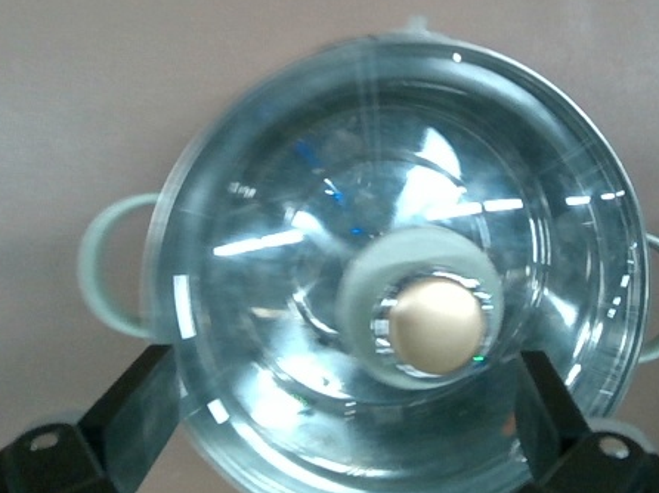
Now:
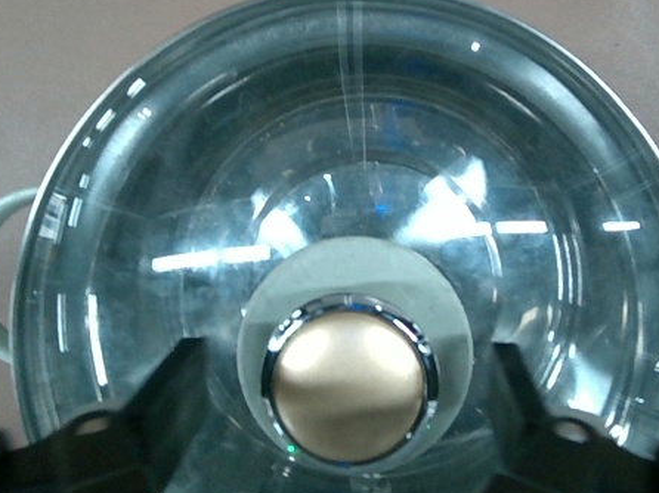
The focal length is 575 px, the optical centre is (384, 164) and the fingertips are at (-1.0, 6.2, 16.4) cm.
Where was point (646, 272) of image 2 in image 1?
[604, 236]
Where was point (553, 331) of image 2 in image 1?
[531, 280]
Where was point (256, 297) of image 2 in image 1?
[355, 271]
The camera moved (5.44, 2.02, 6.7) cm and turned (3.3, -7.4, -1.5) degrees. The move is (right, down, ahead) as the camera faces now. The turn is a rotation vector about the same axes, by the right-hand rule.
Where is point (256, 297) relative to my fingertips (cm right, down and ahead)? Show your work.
Match in image 1: (355, 271)
Lens distortion: small
Corrected for the turn = (355, 271) rotated by (-3.3, 7.4, 1.5) degrees = (426, 306)
Parallax in x = 426 - 256 = 170 px
Pixels from centre = 426 - 384 = 42 px
Depth = (focal length * move right - pixels from centre * move ahead) / parallax = (575 * 5.44 - 42 * 6.7) / 170 = (3128 - 281.4) / 170 = 2846.6 / 170 = 16.7 cm
Right of the camera = (x - centre x) * depth / focal length = (256 - 384) * 16.7 / 575 = -3.7 cm
Down from the camera = (y - centre y) * depth / focal length = (297 - 164) * 16.7 / 575 = 3.9 cm
From the fingertips = (right, down, depth) - fingertips = (-3.7, 3.9, 16.7) - (-1.0, 6.2, 16.4) = (-2.7, -2.3, 0.3) cm
Between the fingers? no
